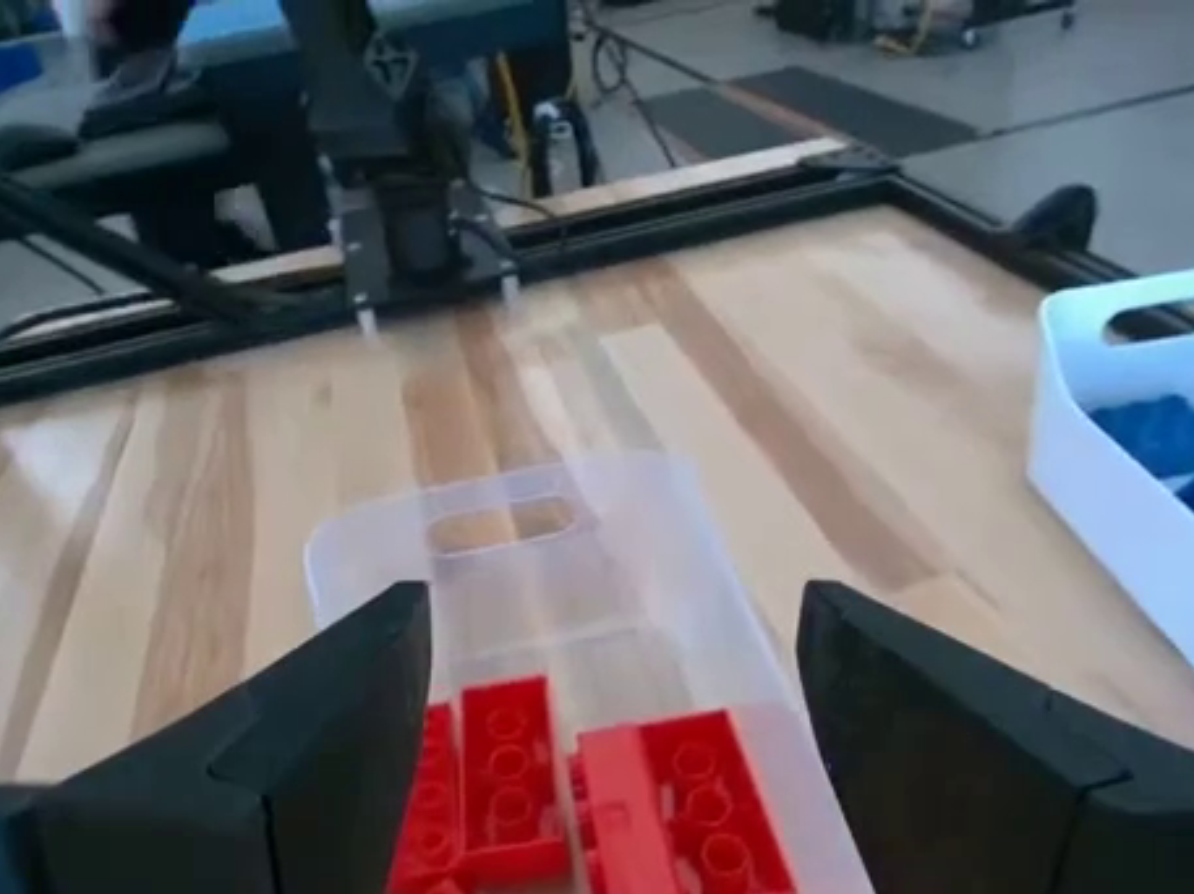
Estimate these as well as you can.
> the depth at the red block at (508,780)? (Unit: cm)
Around 27.0 centimeters.
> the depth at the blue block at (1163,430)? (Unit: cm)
Around 36.5 centimeters.
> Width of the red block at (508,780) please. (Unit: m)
Around 0.030 meters.
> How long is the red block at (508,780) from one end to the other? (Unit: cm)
Around 6.6 centimeters.
